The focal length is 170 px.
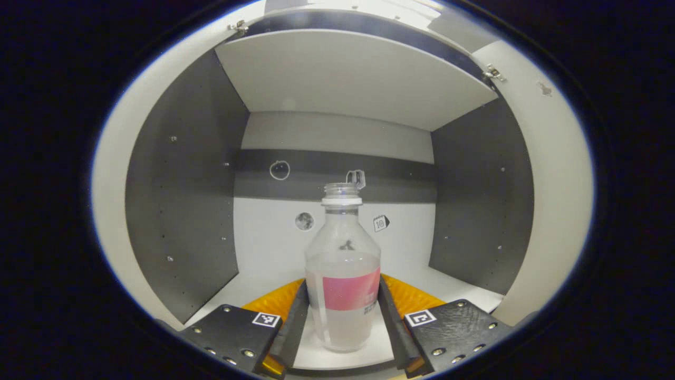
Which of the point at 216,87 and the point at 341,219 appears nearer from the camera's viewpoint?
the point at 341,219

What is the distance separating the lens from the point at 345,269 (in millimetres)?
90

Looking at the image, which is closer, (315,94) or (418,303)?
(418,303)

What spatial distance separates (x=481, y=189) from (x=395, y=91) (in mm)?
285

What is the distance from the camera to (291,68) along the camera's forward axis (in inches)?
8.06

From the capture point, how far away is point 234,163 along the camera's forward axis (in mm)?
305

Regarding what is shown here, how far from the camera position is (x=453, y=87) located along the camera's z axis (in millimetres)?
203

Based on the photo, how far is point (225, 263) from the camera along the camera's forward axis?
254mm

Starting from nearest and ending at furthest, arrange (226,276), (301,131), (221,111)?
(221,111), (226,276), (301,131)

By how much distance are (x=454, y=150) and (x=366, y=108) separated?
0.795ft

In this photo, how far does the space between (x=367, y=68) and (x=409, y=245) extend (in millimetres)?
448

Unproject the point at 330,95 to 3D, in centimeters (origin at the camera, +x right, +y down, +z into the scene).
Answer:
(-1.5, -22.5, 29.2)

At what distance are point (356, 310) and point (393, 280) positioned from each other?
0.041 m

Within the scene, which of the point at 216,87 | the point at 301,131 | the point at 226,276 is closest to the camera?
the point at 216,87

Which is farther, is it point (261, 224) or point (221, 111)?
point (261, 224)

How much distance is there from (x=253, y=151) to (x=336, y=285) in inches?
13.49

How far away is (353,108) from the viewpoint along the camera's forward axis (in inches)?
13.51

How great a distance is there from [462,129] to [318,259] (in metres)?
0.425

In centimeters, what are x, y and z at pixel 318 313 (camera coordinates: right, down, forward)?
(-1.5, 10.9, 10.1)

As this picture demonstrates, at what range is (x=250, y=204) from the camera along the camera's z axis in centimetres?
32.2

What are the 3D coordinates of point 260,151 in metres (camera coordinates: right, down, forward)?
(-0.169, -0.102, 0.329)

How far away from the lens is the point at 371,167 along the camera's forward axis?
37.4cm

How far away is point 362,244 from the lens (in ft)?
0.336
